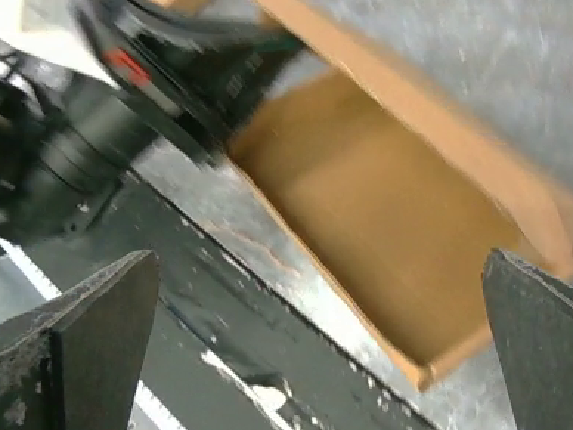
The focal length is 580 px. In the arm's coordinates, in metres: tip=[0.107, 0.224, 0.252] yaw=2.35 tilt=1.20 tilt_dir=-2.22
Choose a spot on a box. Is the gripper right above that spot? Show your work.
Box: at (374, 192)
Going straight down, the gripper lands at: (437, 317)
Offset right in the image ≈ -0.037 m
Offset up in the image ≈ 0.080 m
Image right, in the arm's axes = (cos(yaw), sin(yaw)) = (cos(2.35), sin(2.35)) = (-0.703, 0.711)
Image up, in the arm's axes = (-sin(yaw), cos(yaw)) = (-0.711, -0.703)
Move = offset right * image right + offset up * image up = -0.037 * (-0.703, 0.711) + 0.080 * (-0.711, -0.703) = (-0.031, -0.083) m
Target = tip + move = (0.107, 0.224) + (-0.031, -0.083) = (0.076, 0.141) m
Distance to move = sqrt((-0.031)^2 + (-0.083)^2) = 0.089 m
Lined up (within 0.02 m)? 0.089 >= 0.02, so no
